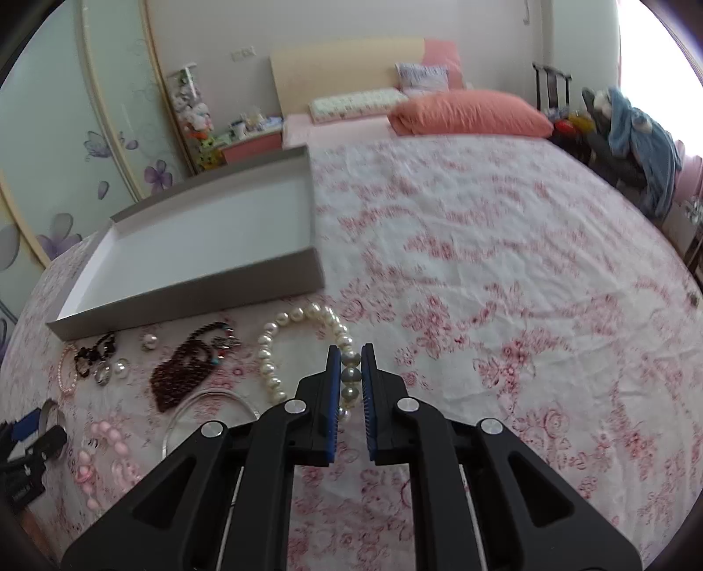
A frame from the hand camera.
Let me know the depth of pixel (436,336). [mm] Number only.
141

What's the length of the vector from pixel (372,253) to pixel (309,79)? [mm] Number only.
2053

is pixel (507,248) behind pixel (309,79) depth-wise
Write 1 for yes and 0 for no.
0

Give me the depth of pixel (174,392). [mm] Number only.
130

